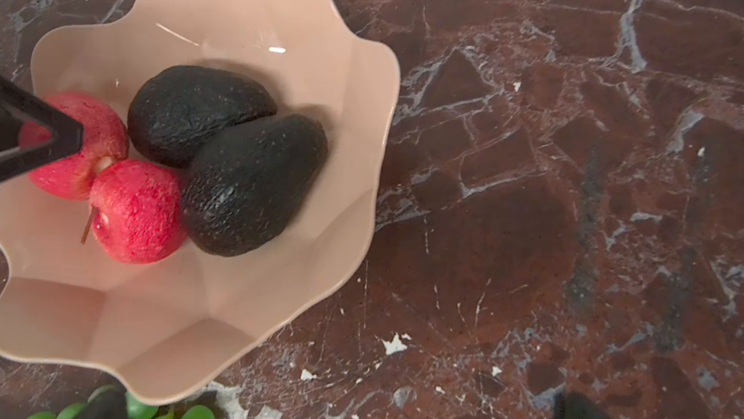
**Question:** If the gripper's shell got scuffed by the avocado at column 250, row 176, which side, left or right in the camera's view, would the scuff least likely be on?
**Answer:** right

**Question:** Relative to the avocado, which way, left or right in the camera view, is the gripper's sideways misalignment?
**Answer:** right

